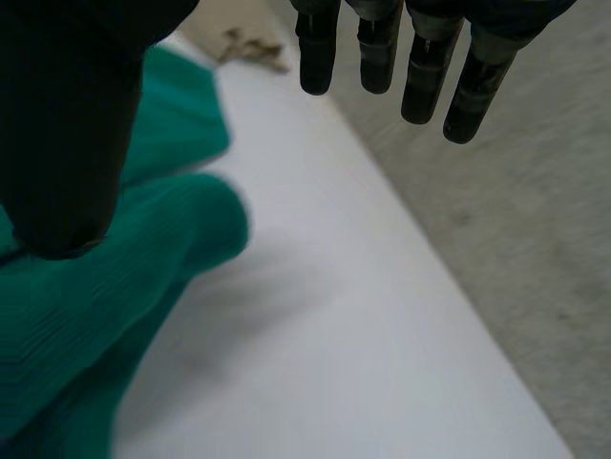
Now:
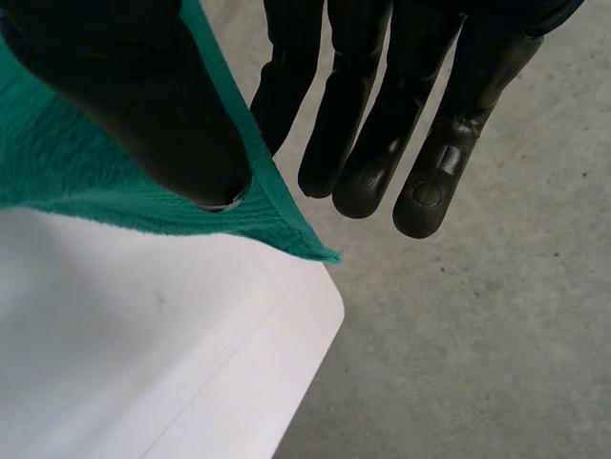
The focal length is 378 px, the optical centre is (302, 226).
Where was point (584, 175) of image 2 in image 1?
out of view
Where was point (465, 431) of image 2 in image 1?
out of view
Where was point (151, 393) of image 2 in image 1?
out of view
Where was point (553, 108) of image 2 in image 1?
out of view
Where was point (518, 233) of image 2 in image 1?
out of view
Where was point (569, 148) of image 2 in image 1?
out of view
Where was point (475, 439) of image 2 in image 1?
out of view
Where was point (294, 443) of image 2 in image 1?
out of view
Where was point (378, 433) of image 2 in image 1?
out of view
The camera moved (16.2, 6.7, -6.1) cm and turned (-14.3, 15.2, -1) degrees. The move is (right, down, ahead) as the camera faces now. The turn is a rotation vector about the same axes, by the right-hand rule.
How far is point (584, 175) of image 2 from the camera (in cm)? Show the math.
Same point in image 1: out of view, so can't triangulate
Estimated depth ≈ 56.2 cm
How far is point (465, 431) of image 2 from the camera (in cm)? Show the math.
Same point in image 1: out of view, so can't triangulate
Estimated depth ≈ 77.7 cm
